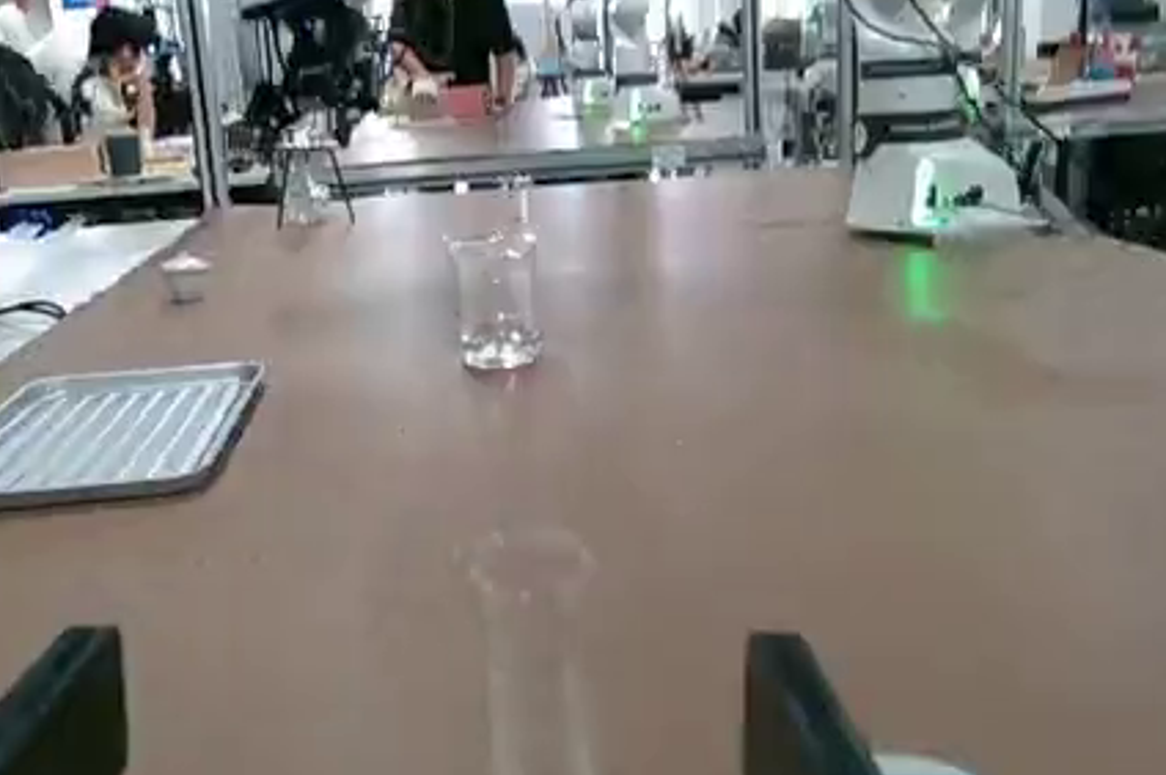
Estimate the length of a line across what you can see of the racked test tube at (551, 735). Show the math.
True size ≈ 3.8 cm
Endpoints: (491, 740), (593, 733)
Size in the image = √((593 − 491)² + (740 − 733)²) = 102 px
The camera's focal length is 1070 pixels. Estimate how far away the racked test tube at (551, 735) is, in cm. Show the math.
Distance from the camera = focal length × true size / size in the image = 1070 × 3.8 / 102 = 39.9 cm
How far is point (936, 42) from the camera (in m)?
1.224
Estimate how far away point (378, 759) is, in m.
0.394
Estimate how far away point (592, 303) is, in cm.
105.7
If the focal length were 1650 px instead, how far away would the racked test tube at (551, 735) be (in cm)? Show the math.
Distance from the camera = focal length × true size / size in the image = 1650 × 3.8 / 102 = 61.5 cm
